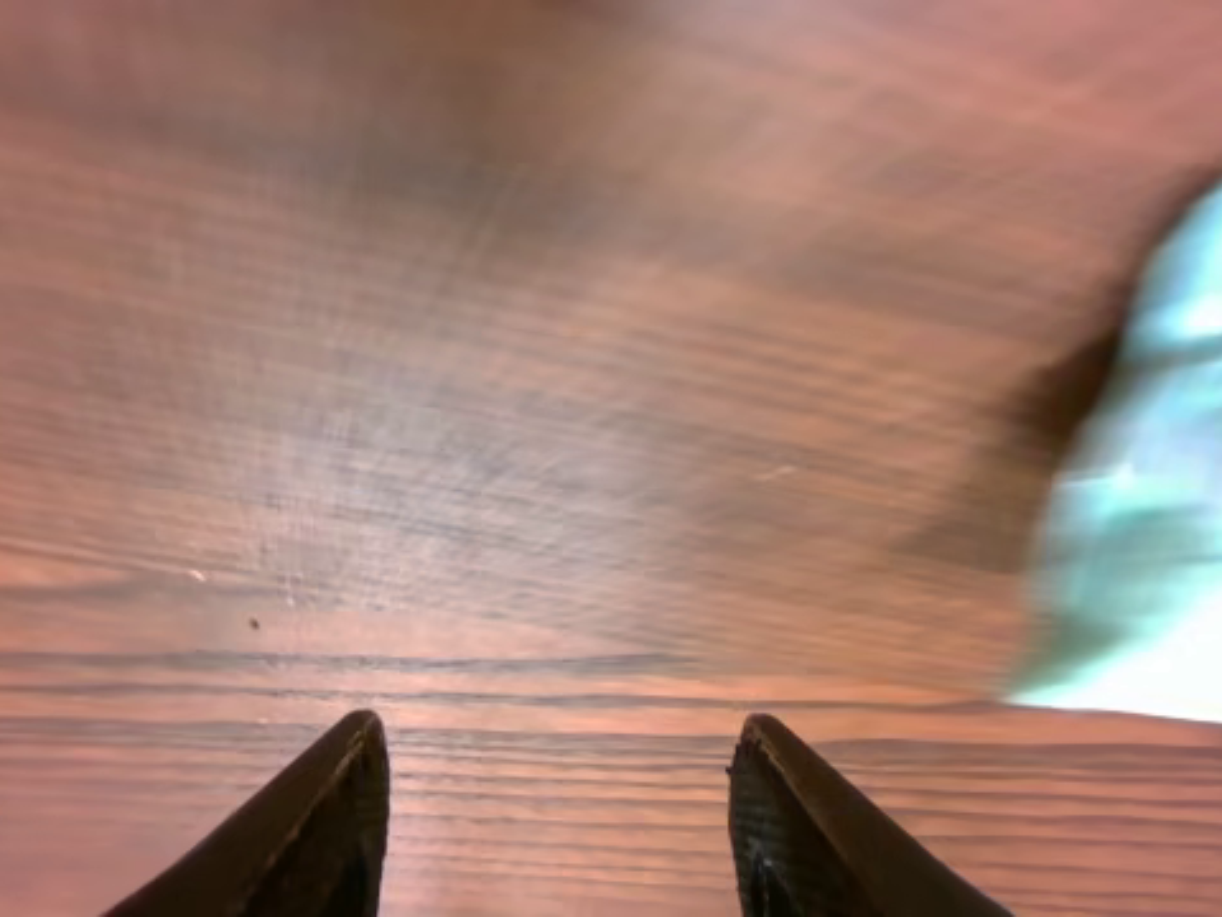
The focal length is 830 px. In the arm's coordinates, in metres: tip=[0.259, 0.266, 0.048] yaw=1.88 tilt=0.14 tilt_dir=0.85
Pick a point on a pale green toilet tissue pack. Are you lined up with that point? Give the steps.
Pale green toilet tissue pack: at (1210, 526)
Where the gripper would land: (531, 475)
Offset right in the image ≈ 0.131 m
Offset up in the image ≈ -0.014 m
Image right, in the arm's axes = (cos(yaw), sin(yaw)) = (cos(1.88), sin(1.88)) = (-0.304, 0.953)
Image up, in the arm's axes = (-sin(yaw), cos(yaw)) = (-0.953, -0.304)
Move = offset right × image right + offset up × image up = 0.131 × (-0.304, 0.953) + (-0.014) × (-0.953, -0.304) = (-0.026, 0.129) m
New position = tip + move = (0.259, 0.266) + (-0.026, 0.129) = (0.233, 0.395) m
Distance to move = √((-0.026)² + 0.129²) = 0.132 m
Lined up (within 0.02 m)? 0.132 ≥ 0.02, so no
